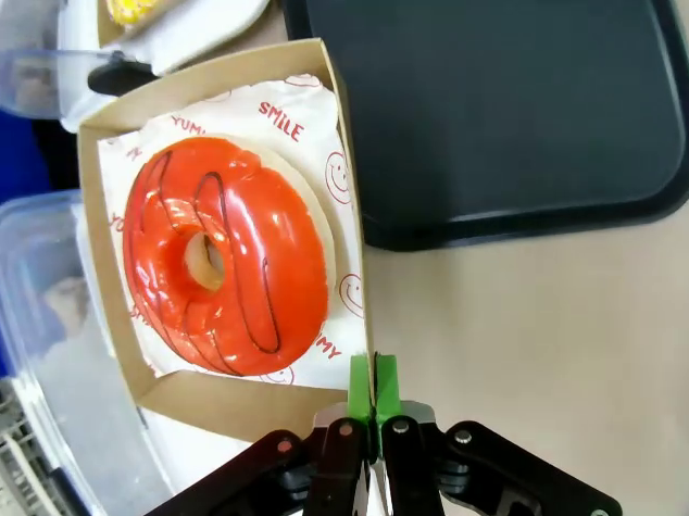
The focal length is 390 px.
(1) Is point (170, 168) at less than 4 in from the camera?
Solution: no
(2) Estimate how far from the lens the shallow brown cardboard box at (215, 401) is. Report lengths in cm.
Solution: about 18.4 cm
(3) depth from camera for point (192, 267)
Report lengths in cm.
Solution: about 15.4 cm
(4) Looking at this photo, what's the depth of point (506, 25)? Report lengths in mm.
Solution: about 208 mm
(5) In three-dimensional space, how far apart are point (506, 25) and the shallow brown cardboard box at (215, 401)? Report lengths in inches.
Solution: about 11.1 in
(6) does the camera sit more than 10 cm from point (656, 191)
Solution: yes
